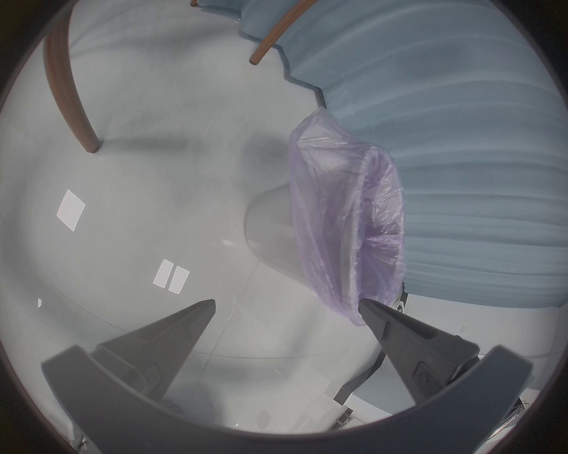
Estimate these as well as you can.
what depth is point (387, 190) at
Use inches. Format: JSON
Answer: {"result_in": 8.8}
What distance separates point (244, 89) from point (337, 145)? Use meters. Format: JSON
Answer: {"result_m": 0.330}
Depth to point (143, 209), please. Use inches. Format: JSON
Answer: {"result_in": 7.7}
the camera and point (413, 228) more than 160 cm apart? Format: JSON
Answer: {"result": false}
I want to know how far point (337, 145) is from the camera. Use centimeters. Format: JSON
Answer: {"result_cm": 13.3}
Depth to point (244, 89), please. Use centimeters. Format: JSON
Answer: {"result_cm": 28.4}
